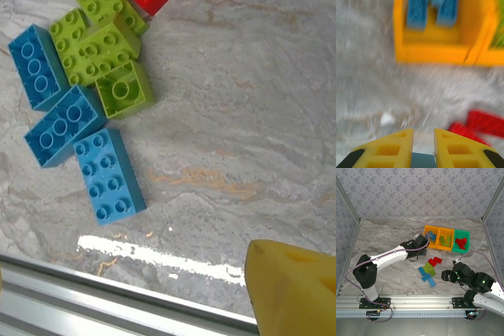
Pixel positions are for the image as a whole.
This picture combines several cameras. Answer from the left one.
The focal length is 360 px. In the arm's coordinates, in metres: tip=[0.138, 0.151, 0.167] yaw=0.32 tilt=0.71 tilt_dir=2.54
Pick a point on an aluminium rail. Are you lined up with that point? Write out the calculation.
Aluminium rail: at (98, 309)
Where the gripper would land if lowered vertically: (234, 199)
Gap right in the image ≈ -0.106 m
Gap up in the image ≈ -0.086 m
Image right, in the arm's axes = (cos(yaw), sin(yaw)) = (cos(0.32), sin(0.32)) = (0.949, 0.315)
Image up, in the arm's axes = (-sin(yaw), cos(yaw)) = (-0.315, 0.949)
Move = gap right × image right + gap up × image up = -0.106 × (0.949, 0.315) + (-0.086) × (-0.315, 0.949) = (-0.074, -0.115) m
Goal = tip + move = (0.138, 0.151) + (-0.074, -0.115) = (0.064, 0.036) m
Distance to move = √((-0.074)² + (-0.115)²) = 0.137 m
Lined up (within 0.02 m)? 0.137 ≥ 0.02, so no
